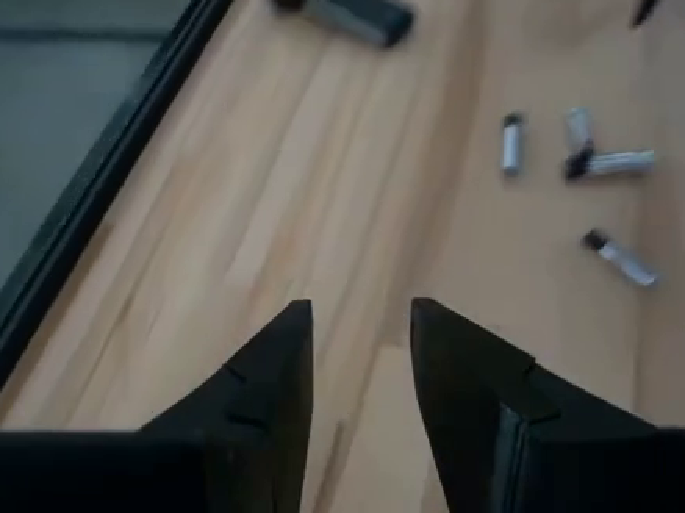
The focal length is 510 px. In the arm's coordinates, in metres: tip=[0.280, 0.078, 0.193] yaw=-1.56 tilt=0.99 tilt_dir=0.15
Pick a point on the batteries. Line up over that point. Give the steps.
Batteries: at (621, 257)
Spot straight below the gripper: (405, 484)
Offset right in the picture ≈ 0.138 m
Offset up in the picture ≈ 0.112 m
Picture right, in the arm's axes = (cos(yaw), sin(yaw)) = (cos(-1.56), sin(-1.56)) = (0.011, -1.000)
Picture up, in the arm's axes = (-sin(yaw), cos(yaw)) = (1.000, 0.011)
Move = offset right * picture right + offset up * picture up = 0.138 * (0.011, -1.000) + 0.112 * (1.000, 0.011) = (0.114, -0.137) m
New position = tip + move = (0.280, 0.078) + (0.114, -0.137) = (0.394, -0.059) m
Distance to move = sqrt(0.114^2 + (-0.137)^2) = 0.178 m
Lined up before the move (within 0.02 m)? 0.178 >= 0.02, so no
